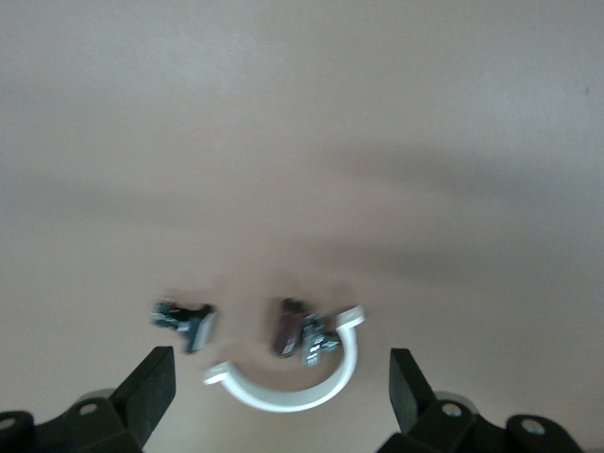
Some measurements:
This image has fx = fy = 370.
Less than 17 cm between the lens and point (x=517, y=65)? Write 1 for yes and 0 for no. 0
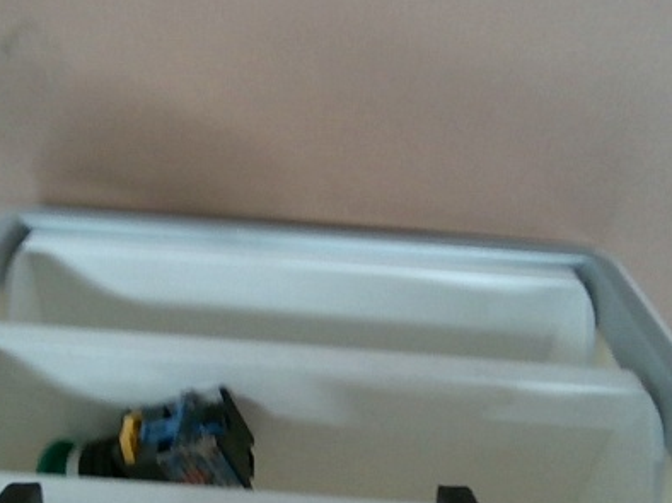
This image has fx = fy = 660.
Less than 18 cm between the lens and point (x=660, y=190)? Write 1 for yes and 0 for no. 0
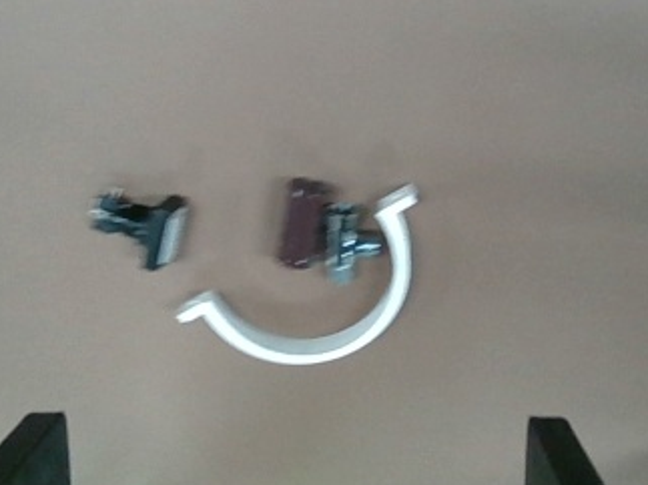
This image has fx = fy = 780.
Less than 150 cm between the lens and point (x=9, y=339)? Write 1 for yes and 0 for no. 1
